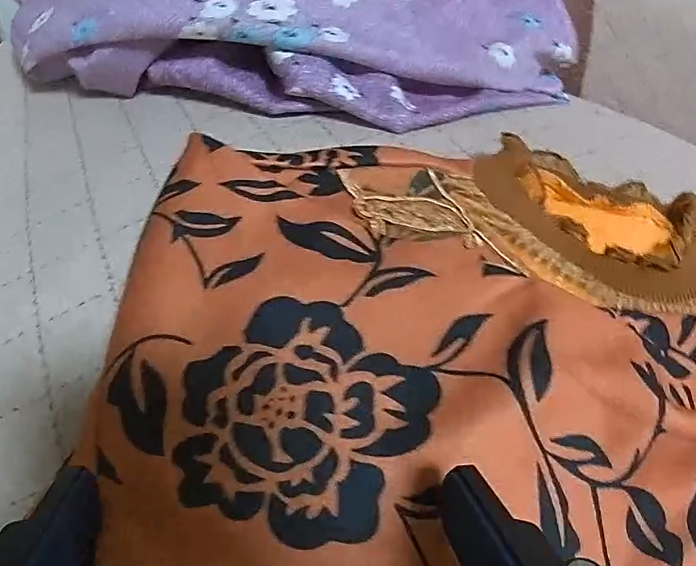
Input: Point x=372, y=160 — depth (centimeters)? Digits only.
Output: 23.2
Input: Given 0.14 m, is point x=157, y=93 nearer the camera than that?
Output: No.
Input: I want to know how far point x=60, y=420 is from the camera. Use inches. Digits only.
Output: 5.4
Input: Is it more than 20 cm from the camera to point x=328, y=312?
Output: No.
